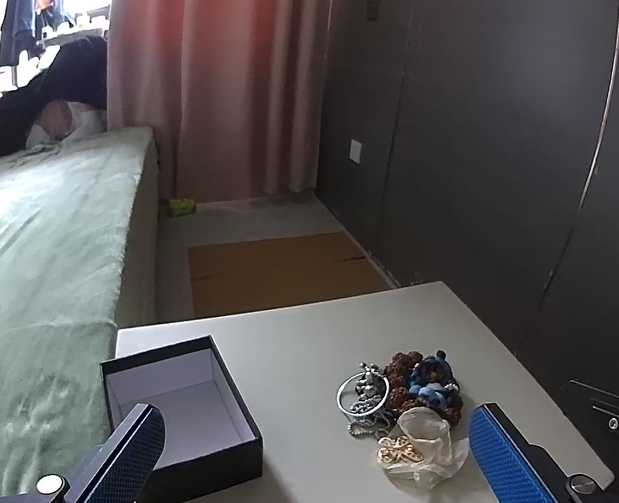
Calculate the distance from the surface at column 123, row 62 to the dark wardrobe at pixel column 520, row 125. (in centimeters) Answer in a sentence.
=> The straight-line distance between the surface at column 123, row 62 and the dark wardrobe at pixel column 520, row 125 is 150.7 cm.
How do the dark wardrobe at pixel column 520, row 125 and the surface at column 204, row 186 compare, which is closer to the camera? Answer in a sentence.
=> In this photo, of the dark wardrobe at pixel column 520, row 125 and the surface at column 204, row 186, the one closer to the camera is the dark wardrobe at pixel column 520, row 125.
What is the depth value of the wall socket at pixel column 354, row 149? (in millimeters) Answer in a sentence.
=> From where the picture was taken, the wall socket at pixel column 354, row 149 is about 1495 mm away.
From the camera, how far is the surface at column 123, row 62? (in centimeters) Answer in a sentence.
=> The depth of the surface at column 123, row 62 is 129.4 cm.
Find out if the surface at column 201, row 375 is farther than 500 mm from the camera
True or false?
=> false
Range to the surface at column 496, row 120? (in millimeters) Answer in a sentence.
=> In camera coordinates, the surface at column 496, row 120 has a depth of 766 mm.
